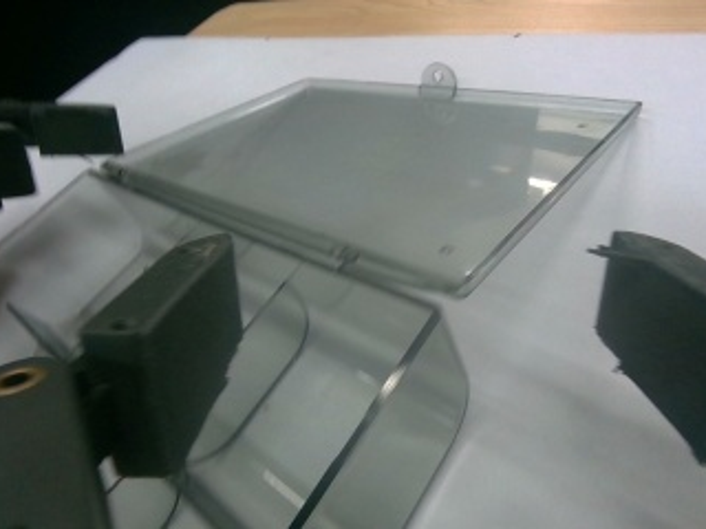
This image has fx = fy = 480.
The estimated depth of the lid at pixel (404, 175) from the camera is 8 inches.
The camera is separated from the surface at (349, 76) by 11 inches.
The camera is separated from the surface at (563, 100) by 8 inches.
